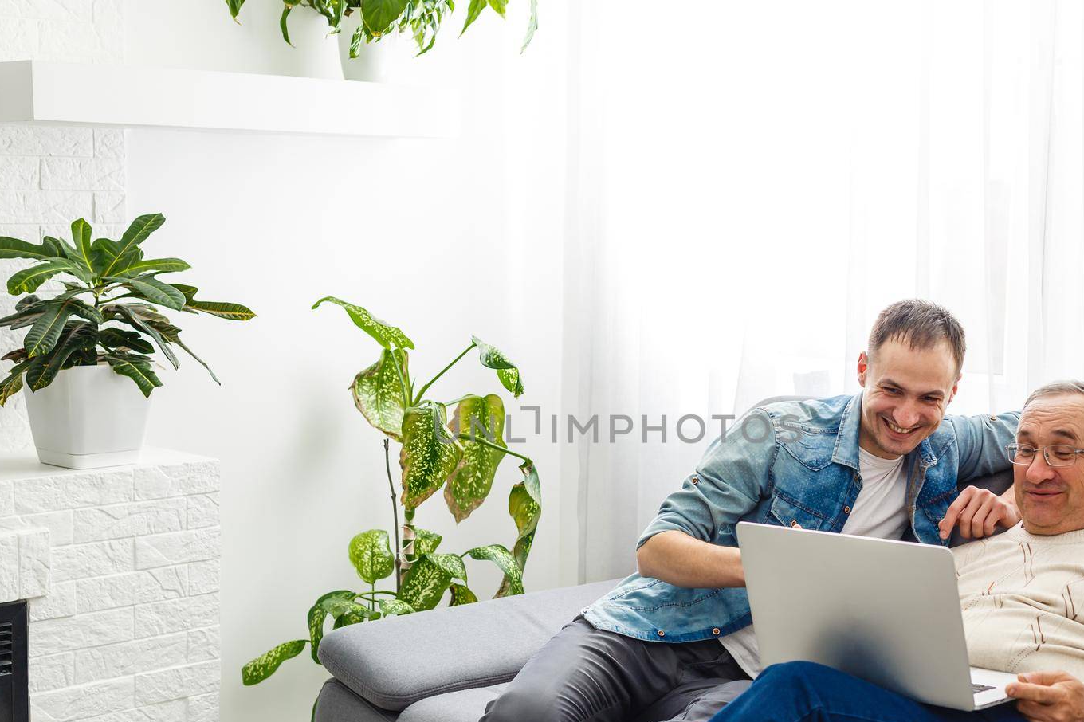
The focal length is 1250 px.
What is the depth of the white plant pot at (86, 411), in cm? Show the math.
Endpoints: (26, 405), (149, 405)
Physical size: about 24.4 cm
Size in the image = 149 - 26 = 123 px
Depth = focal length * physical size / size in the image = 1250 * 24.4 / 123 = 248.0 cm
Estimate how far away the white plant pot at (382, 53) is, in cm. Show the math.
Endpoints: (338, 49), (414, 49)
Physical size: about 17.7 cm
Size in the image = 414 - 338 = 76 px
Depth = focal length * physical size / size in the image = 1250 * 17.7 / 76 = 291.1 cm
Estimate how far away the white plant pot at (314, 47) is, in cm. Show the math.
Endpoints: (307, 8), (307, 77)
Physical size: about 16.4 cm
Size in the image = 77 - 8 = 69 px
Depth = focal length * physical size / size in the image = 1250 * 16.4 / 69 = 297.1 cm
